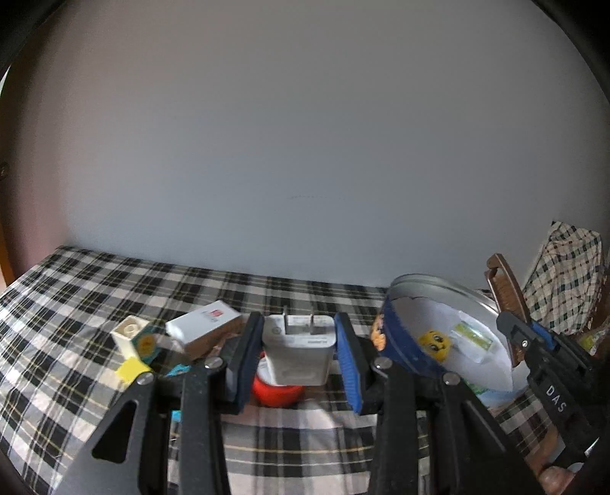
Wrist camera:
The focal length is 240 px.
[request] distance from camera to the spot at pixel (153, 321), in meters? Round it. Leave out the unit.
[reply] 0.24
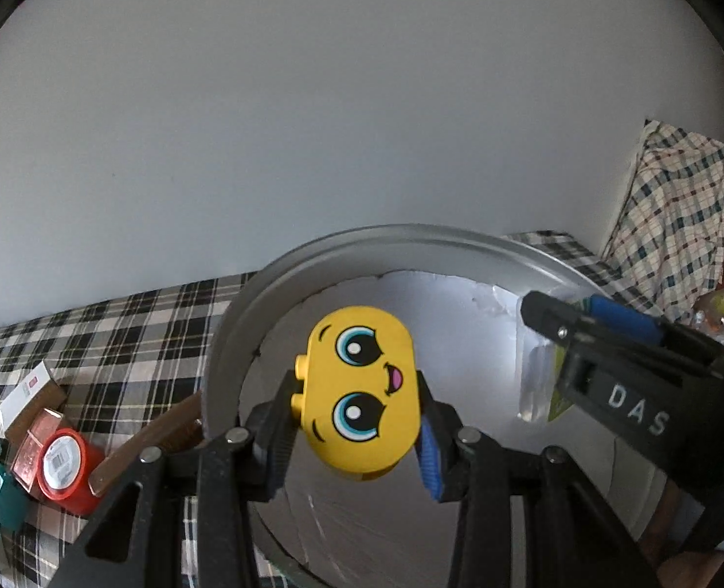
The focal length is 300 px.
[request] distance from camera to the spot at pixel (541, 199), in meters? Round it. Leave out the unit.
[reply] 0.38
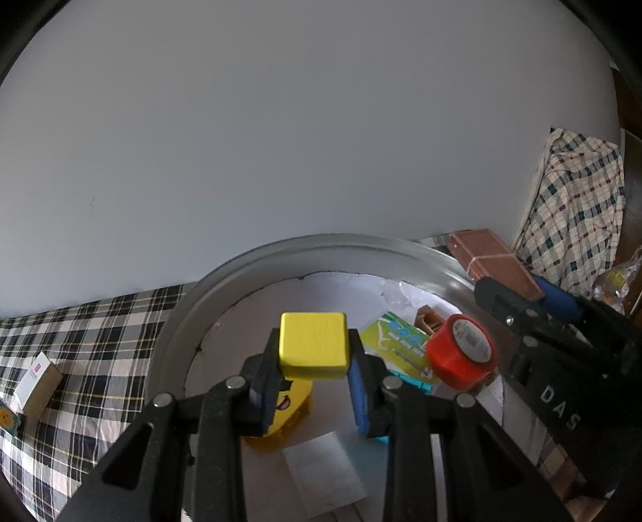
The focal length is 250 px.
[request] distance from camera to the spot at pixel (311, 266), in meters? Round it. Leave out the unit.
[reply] 0.26
